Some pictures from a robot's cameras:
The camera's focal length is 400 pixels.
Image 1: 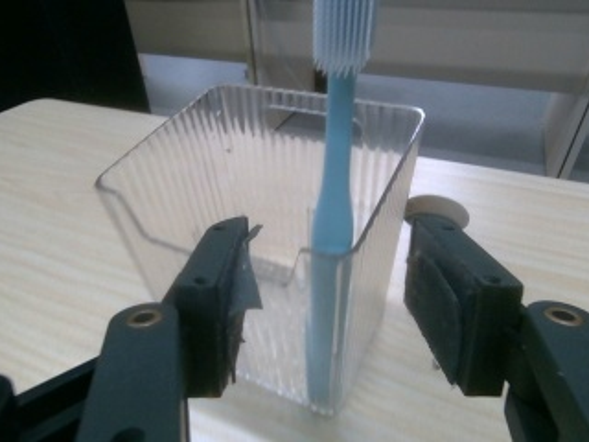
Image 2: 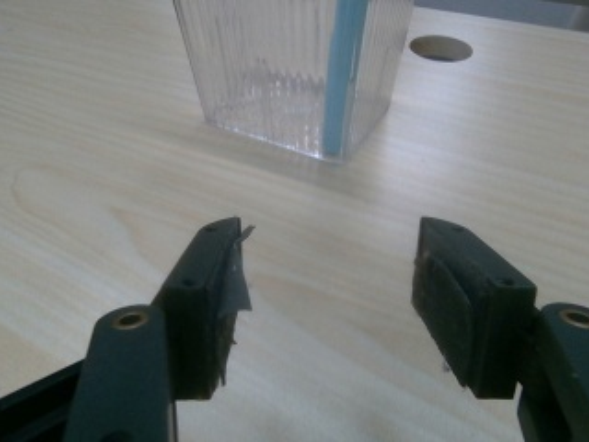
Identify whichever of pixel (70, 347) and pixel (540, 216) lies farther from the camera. Pixel (540, 216)
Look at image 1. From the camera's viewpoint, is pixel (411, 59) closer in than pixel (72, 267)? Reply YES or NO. NO
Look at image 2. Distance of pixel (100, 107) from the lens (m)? About 0.27 m
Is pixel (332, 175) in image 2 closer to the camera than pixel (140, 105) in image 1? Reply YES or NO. YES
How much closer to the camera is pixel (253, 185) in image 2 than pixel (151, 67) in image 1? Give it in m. 2.36 m
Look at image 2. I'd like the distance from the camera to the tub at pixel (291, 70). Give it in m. About 0.20 m
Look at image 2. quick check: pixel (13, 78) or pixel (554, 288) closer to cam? Pixel (554, 288)
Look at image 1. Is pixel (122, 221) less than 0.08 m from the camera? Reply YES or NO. NO
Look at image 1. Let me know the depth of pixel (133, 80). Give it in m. About 1.35 m
